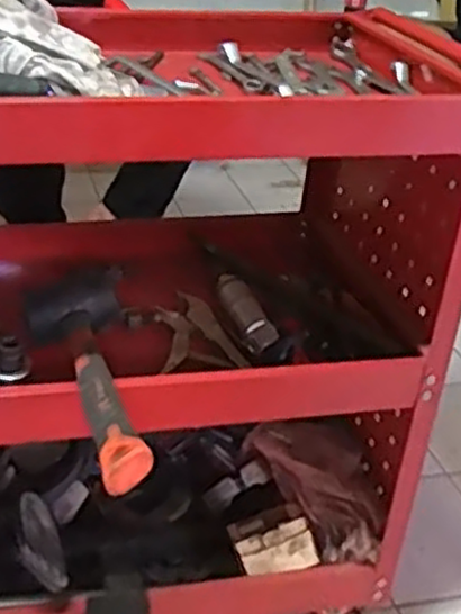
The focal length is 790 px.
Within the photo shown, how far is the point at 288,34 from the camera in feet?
3.30

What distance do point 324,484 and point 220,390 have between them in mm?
261

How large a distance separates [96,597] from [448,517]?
59.5cm

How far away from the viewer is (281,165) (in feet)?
7.26

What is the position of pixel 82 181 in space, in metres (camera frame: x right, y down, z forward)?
(-0.410, -0.345, 2.161)

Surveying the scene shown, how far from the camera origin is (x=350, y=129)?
0.74 meters

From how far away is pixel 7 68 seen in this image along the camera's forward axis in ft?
2.12

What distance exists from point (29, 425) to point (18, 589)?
249 mm

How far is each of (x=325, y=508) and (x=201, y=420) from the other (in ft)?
0.90

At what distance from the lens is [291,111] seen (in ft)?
2.33

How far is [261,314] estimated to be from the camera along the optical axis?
961 millimetres

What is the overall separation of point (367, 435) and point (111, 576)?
34.6 cm

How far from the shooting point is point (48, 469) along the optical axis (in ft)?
3.58

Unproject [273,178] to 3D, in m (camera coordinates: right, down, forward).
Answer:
(0.119, -0.358, 2.202)

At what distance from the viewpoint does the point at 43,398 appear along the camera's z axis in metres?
0.79

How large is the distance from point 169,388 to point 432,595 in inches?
22.07

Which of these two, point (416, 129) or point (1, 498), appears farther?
point (1, 498)

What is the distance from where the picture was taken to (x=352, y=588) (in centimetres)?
104.5

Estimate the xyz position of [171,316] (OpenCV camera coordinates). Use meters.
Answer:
(-0.073, 0.008, 0.981)
